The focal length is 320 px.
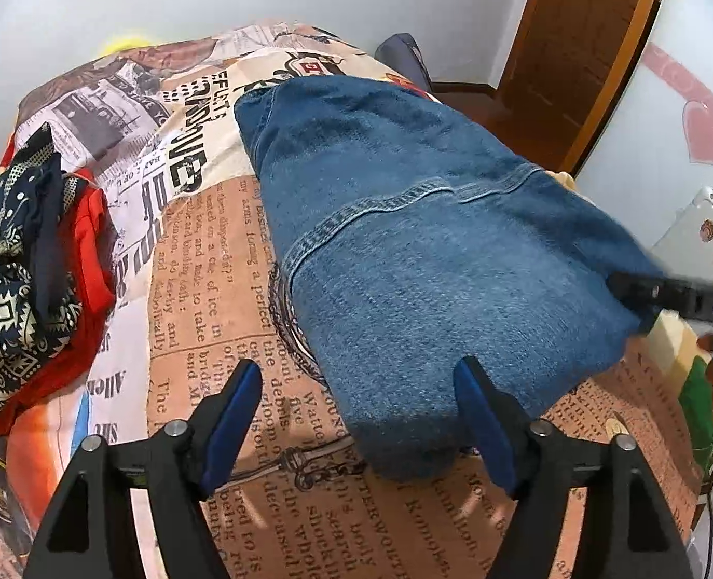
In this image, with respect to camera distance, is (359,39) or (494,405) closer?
(494,405)

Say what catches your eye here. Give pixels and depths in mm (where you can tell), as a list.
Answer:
- white appliance [702, 237]
- newspaper-print blanket [209, 268]: 211 mm
- brown door [583, 40]

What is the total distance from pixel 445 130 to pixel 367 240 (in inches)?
5.02

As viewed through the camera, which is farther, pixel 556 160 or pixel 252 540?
pixel 556 160

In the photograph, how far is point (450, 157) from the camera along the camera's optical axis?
205 millimetres

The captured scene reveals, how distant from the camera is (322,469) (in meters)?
0.140

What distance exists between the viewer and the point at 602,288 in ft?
0.518

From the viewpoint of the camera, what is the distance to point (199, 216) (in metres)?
0.238

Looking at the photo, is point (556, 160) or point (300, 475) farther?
point (556, 160)

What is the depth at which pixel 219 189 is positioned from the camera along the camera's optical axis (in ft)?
0.822

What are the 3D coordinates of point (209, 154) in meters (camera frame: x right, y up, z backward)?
(-0.146, 0.132, -0.271)

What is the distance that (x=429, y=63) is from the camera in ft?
4.739

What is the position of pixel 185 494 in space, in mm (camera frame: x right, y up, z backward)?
(-36, -44, -50)

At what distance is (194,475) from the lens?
6.0 centimetres

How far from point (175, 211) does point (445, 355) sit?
248mm

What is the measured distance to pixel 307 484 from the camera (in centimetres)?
13.2

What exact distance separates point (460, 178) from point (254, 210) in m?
0.157

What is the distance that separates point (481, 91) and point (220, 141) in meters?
2.135
